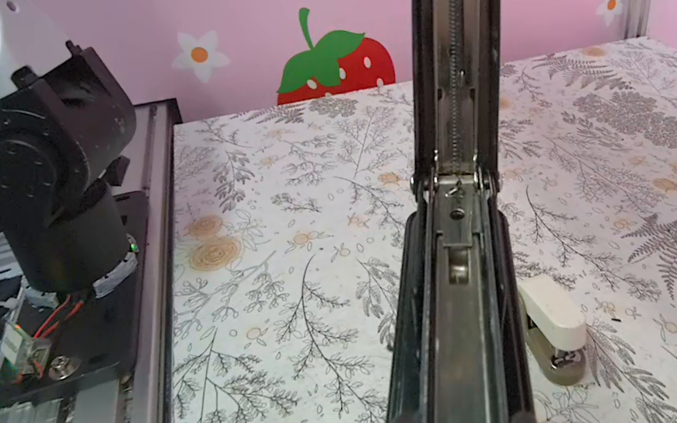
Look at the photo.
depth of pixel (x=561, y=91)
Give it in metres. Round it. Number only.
0.62
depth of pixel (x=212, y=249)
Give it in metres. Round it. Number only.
0.46
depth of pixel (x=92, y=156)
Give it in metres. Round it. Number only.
0.36
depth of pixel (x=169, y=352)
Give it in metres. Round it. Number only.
0.39
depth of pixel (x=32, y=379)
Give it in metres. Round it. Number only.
0.37
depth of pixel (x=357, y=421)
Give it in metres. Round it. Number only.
0.32
